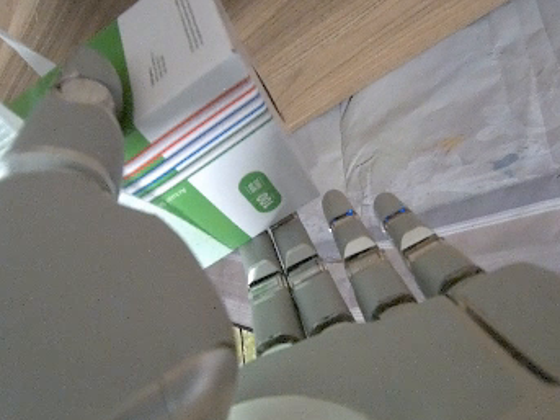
Estimate the camera's range to the green box at pixel (188, 111). Tell me briefly.
Estimated at 10.9 centimeters.
Estimate the camera's range to the point at (296, 126). Tell me briefly.
Estimated at 55.5 centimeters.
Estimate the camera's range to the point at (250, 7). Tell me briefly.
Estimated at 36.0 centimeters.
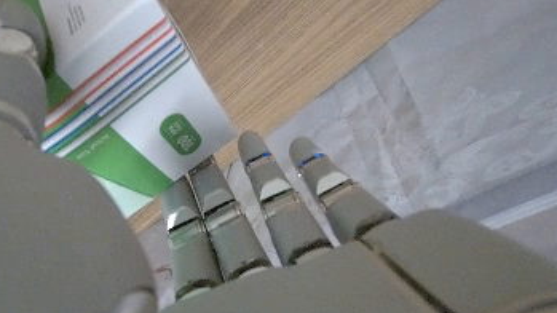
Estimate the camera's range to the green box at pixel (102, 77). Tell me briefly.
Estimated at 10.2 centimeters.
Estimate the camera's range to the point at (254, 225). Tell me briefly.
Estimated at 46.2 centimeters.
Estimate the camera's range to the point at (485, 27). Tell me briefly.
Estimated at 37.7 centimeters.
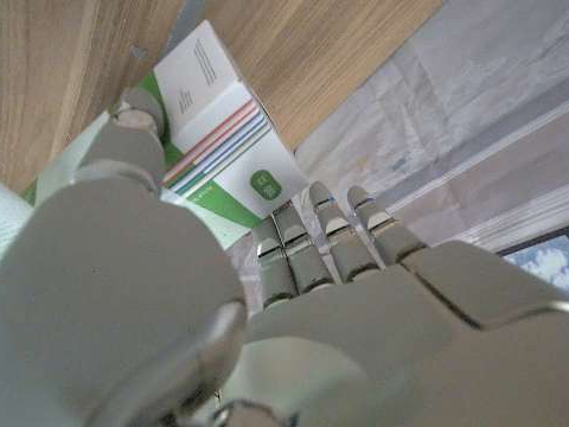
Estimate the camera's range to the green box at pixel (212, 113). Tell me briefly.
Estimated at 10.3 centimeters.
Estimate the camera's range to the point at (311, 133). Tell me briefly.
Estimated at 49.9 centimeters.
Estimate the camera's range to the point at (16, 30). Tell me briefly.
Estimated at 25.8 centimeters.
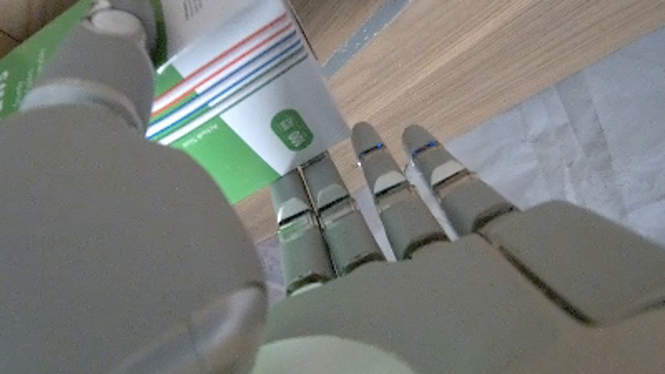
Estimate the camera's range to the point at (245, 206). Tell me briefly.
Estimated at 60.1 centimeters.
Estimate the camera's range to the point at (453, 60). Tell me briefly.
Estimated at 33.6 centimeters.
Estimate the camera's range to the point at (258, 211). Tell me briefly.
Estimated at 64.3 centimeters.
